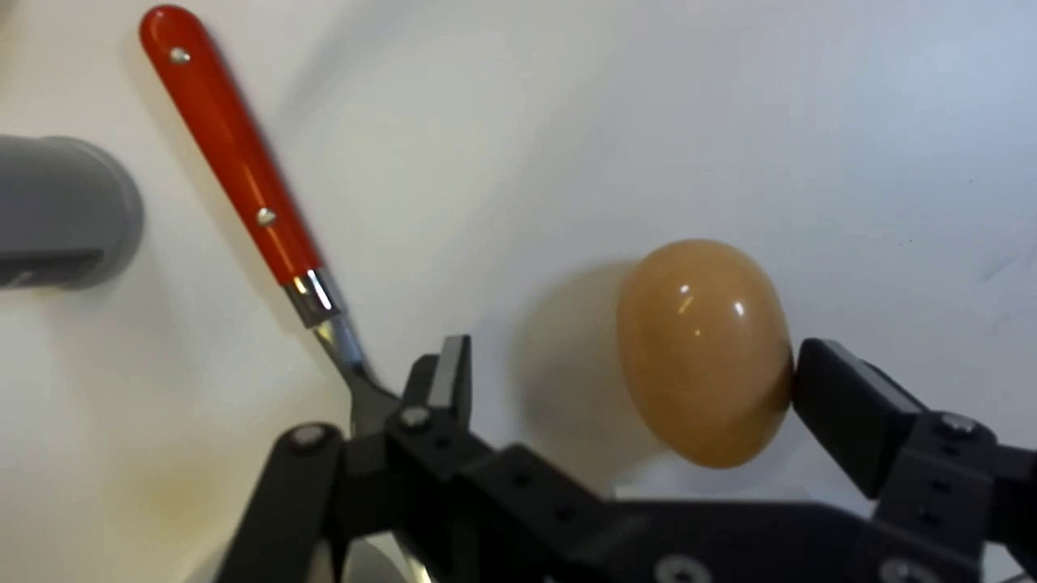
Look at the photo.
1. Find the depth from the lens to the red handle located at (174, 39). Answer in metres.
0.170 m
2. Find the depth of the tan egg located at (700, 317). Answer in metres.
0.149 m
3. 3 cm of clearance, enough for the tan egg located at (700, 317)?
nope
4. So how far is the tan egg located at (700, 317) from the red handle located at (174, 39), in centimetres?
16.6 cm
